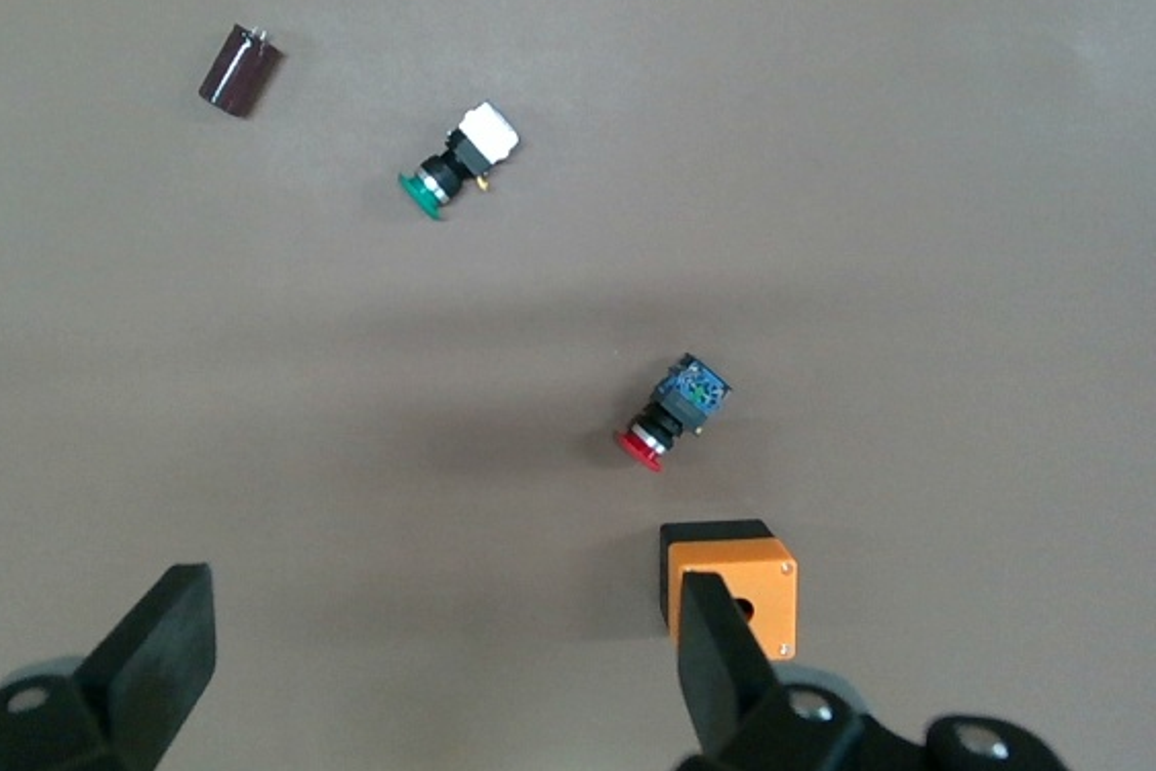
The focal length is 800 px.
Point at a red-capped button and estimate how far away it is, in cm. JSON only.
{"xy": [669, 415], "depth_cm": 53.9}
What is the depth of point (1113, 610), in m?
0.588
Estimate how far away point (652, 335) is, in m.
0.551
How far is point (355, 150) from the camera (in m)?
0.527
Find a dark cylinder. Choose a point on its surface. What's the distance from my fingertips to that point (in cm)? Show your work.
Where the fingertips would meet: at (453, 587), depth: about 16.4 cm
Dark cylinder: at (238, 68), depth: about 49.6 cm
Ahead = object depth - fingertip depth = 49.6 - 16.4 = 33.2 cm
Right of the fingertips: about -15.6 cm
Down from the fingertips: about -20.4 cm
Straight-line distance = sqrt(ahead^2 + right^2 + down^2) = sqrt(33.2^2 + (-15.6)^2 + (-20.4)^2) = 42.0 cm
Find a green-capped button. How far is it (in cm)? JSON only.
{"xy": [456, 167], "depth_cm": 50.7}
